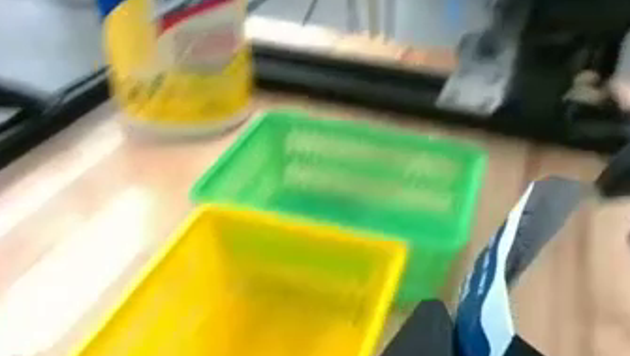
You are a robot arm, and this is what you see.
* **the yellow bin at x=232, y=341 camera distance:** 327mm
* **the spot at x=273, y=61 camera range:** 606mm
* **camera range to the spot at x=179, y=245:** 311mm
